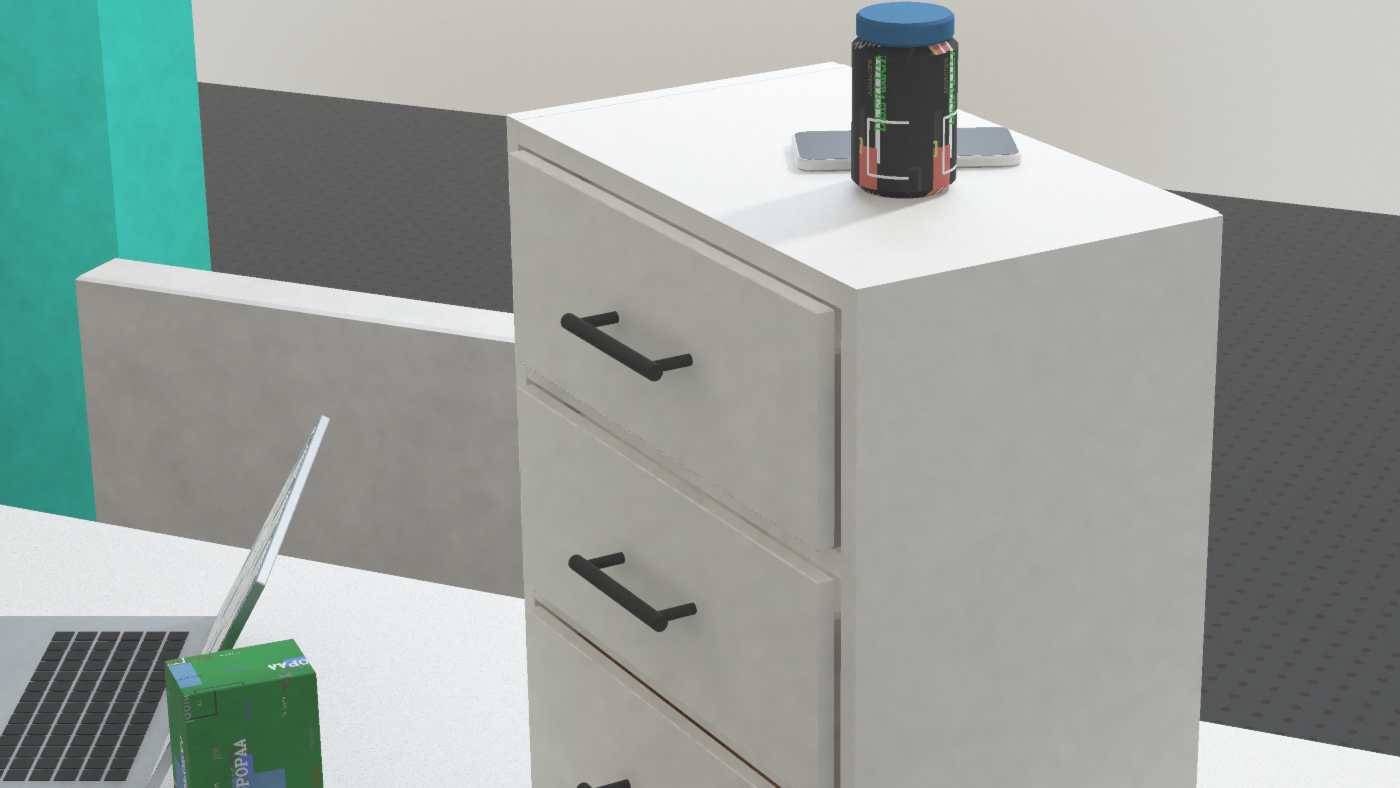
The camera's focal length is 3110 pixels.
Give an estimate of the distance between the laptop located at (114, 674) and the spot at (1209, 675). Answer in m. Answer in JSON. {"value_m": 2.26}
How far away does the spot at (541, 722) sit from the point where this was shot in m? Answer in JSON. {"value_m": 2.24}
Measure the straight-line distance from the jar located at (904, 100) to the spot at (615, 708). Answer in m. Answer in JSON. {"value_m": 0.49}
Estimate how far from the lens the jar located at (904, 100) is. Answer in m. Answer in JSON. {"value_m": 1.90}
Which has the larger depth value, the spot at (859, 160) or the laptop located at (114, 674)? Answer in JSON. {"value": "laptop located at (114, 674)"}
What distance separates the spot at (1054, 170) from the camera in m? Answer in JSON. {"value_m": 1.99}
Tell me how far into the scene the spot at (682, 724) sits, measured from the camera. Answer in m. Answer in JSON. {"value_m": 2.05}
What's the range from the camera to the spot at (314, 706) in m? Answer in JSON. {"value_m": 2.17}
